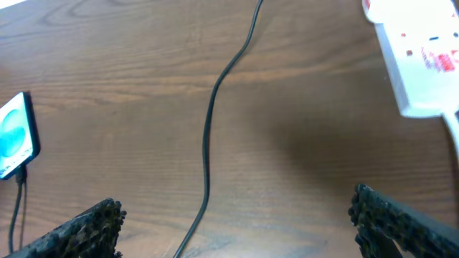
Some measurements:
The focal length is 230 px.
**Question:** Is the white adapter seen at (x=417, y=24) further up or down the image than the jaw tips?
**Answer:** up

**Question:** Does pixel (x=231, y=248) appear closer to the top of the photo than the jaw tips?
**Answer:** no

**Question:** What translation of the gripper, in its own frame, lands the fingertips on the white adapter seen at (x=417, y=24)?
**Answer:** 0.186 meters to the right, 0.069 meters up and 0.179 meters forward

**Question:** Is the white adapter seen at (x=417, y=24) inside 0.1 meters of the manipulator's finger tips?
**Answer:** no

